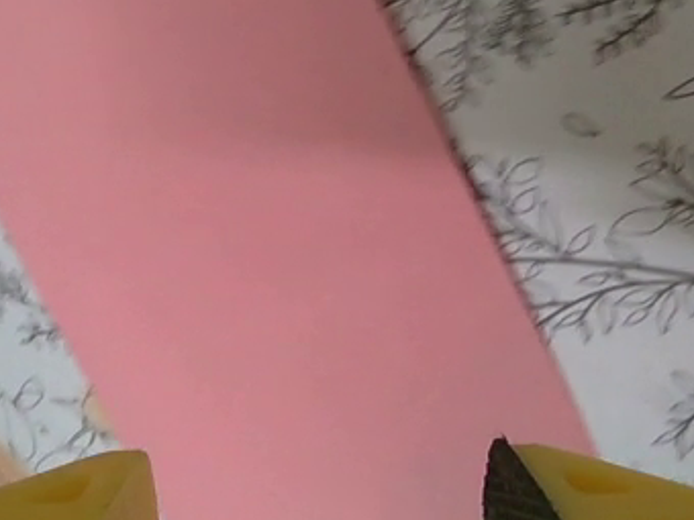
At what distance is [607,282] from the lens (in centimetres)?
13.2

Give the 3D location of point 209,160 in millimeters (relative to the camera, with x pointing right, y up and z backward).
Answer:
(-26, 19, -151)

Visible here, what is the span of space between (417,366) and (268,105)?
0.180 feet

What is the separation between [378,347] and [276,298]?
22 millimetres

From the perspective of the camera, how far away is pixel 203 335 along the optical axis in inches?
6.51

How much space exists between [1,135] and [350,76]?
0.082m

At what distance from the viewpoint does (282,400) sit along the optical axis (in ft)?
0.537

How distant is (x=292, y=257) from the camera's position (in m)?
0.151

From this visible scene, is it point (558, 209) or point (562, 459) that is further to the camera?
point (558, 209)

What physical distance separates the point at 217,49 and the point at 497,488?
0.091m

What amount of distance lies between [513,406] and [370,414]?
2.8 cm

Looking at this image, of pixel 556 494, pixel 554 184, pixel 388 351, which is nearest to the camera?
pixel 556 494

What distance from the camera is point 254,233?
0.153 meters

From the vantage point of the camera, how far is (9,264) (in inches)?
7.05

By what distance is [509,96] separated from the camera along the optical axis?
0.127 meters

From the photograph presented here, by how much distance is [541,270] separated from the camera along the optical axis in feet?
0.443

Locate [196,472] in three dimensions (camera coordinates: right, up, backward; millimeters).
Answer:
(-33, -46, -179)

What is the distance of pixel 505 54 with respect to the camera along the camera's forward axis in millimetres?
125

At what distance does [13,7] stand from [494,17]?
98 mm

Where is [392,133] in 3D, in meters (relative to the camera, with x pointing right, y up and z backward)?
(0.008, 0.022, -0.136)

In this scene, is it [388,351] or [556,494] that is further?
[388,351]

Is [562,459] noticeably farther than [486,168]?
No

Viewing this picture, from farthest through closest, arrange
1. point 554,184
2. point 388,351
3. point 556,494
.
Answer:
point 388,351
point 554,184
point 556,494
